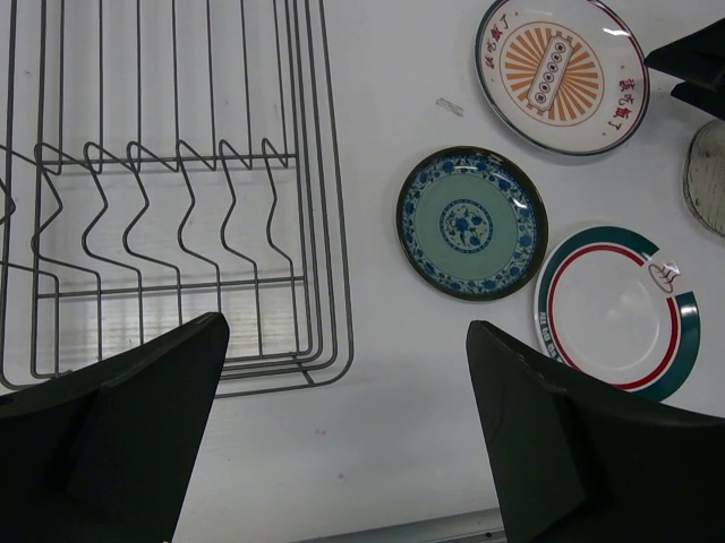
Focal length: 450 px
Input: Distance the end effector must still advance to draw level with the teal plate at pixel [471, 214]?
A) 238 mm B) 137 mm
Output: A
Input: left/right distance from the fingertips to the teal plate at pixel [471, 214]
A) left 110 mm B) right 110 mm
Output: B
